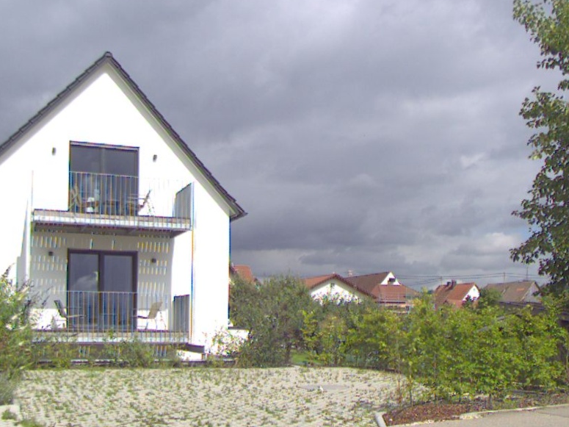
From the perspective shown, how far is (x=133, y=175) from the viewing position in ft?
68.6

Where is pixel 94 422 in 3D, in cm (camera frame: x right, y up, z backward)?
(-211, -221, -771)

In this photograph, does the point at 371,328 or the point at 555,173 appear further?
the point at 371,328

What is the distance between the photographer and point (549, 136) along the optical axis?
48.9ft

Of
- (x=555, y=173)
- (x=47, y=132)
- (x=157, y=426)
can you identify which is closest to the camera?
(x=157, y=426)

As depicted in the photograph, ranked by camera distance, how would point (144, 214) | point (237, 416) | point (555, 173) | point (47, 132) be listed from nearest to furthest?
point (237, 416)
point (555, 173)
point (144, 214)
point (47, 132)

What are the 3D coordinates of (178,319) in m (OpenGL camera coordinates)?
(-2.92, -2.78, -19.58)

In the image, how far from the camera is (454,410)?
29.6 feet

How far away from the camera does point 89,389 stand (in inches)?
428

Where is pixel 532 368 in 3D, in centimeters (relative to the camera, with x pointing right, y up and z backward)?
(366, -220, -1061)

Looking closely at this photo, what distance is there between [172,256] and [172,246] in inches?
10.3

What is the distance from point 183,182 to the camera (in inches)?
778

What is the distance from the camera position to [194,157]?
70.1ft

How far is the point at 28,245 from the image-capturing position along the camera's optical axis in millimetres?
19575

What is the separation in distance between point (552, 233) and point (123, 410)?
9.97 m

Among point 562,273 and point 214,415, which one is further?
point 562,273

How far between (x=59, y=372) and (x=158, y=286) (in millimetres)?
7533

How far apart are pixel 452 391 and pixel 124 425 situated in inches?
180

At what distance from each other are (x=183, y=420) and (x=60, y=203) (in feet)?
43.1

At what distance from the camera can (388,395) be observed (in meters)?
10.8

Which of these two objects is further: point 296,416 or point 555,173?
point 555,173

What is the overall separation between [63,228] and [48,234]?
0.45 meters

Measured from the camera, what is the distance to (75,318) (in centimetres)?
1988
